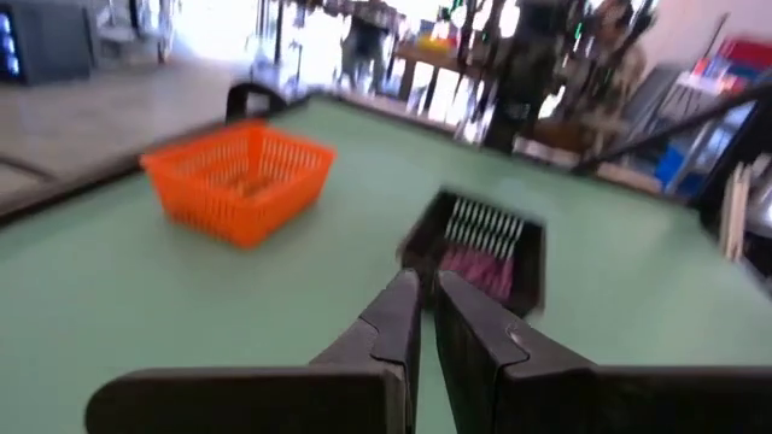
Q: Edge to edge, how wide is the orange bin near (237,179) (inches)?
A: 5.4 inches.
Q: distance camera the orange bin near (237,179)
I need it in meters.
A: 0.432 meters.
